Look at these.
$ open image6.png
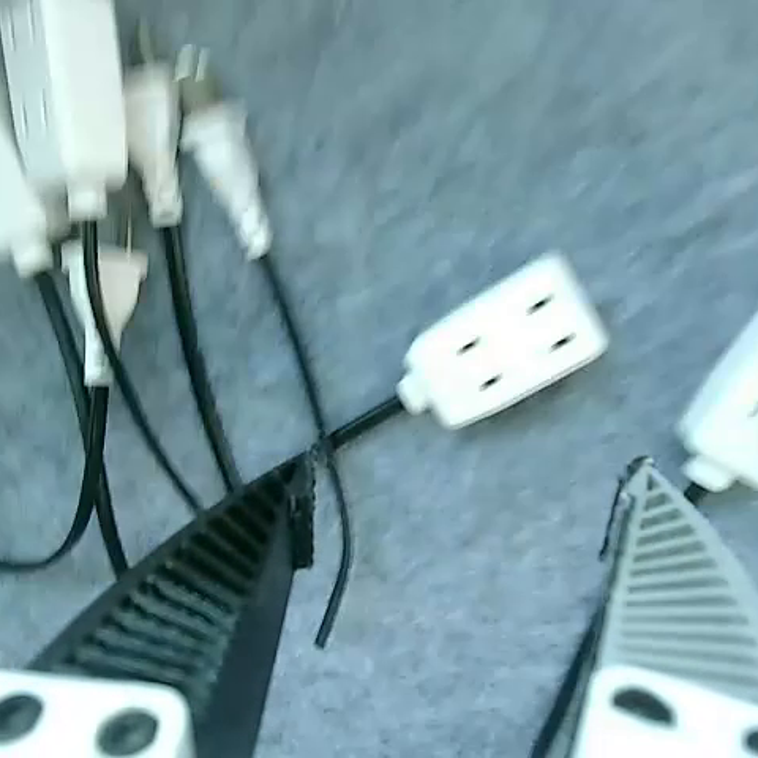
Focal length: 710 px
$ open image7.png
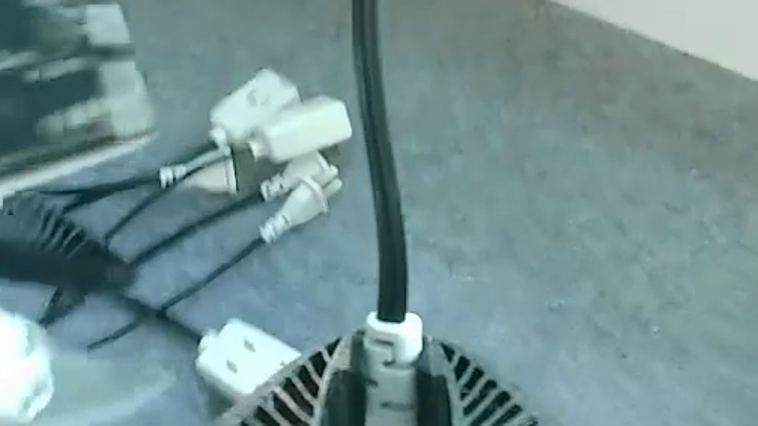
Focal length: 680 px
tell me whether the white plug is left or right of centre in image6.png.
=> Right.
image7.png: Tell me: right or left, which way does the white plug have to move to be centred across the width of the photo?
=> Right.
